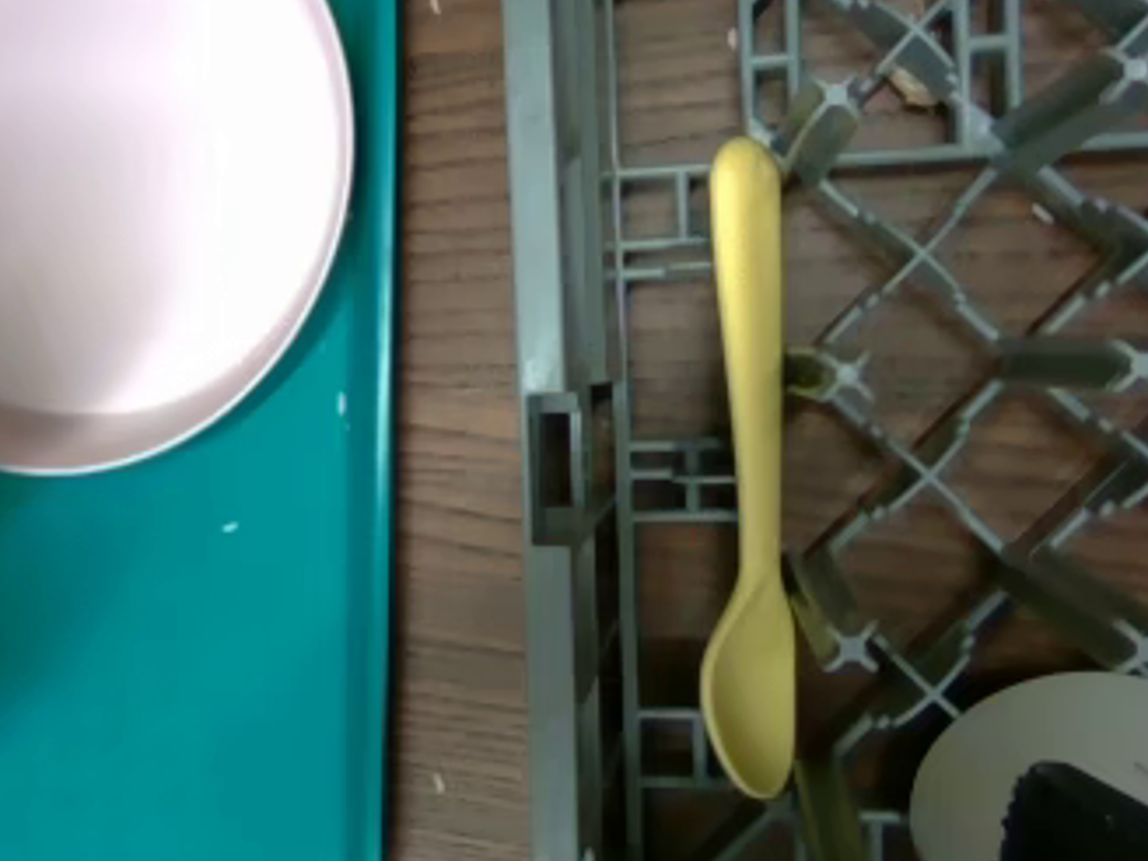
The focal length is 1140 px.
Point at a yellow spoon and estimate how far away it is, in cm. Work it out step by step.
Pixel: (750, 652)
Opposite edges: (747, 141), (747, 792)
Size in the image = 792 - 141 = 651 px
Physical size ≈ 15.2 cm
Depth = focal length × physical size / size in the image = 1140 × 15.2 / 651 = 26.6 cm
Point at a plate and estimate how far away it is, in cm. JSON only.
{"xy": [57, 145], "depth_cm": 34.1}
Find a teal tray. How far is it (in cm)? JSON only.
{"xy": [120, 694], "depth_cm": 34.9}
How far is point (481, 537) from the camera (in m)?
0.324
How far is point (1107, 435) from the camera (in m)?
0.277
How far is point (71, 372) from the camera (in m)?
0.344
